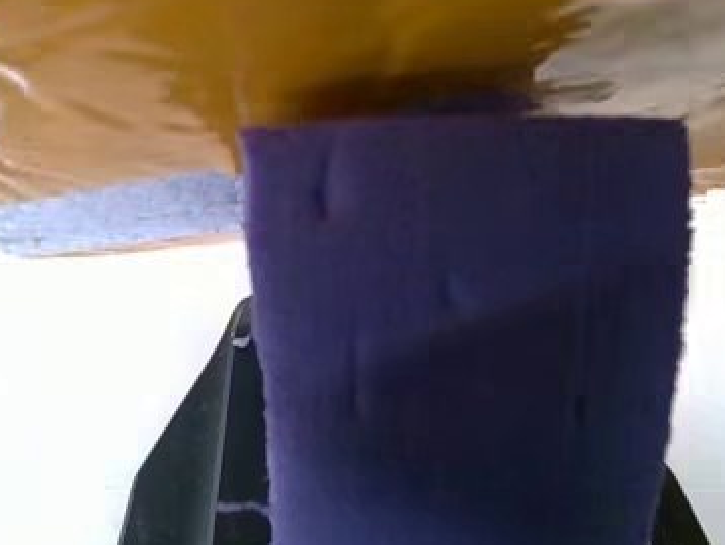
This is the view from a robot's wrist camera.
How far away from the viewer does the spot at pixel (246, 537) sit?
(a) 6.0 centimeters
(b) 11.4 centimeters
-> (a) 6.0 centimeters
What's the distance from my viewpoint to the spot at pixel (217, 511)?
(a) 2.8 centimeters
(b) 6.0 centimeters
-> (b) 6.0 centimeters
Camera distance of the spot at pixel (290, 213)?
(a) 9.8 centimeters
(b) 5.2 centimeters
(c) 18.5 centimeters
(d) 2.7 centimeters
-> (b) 5.2 centimeters
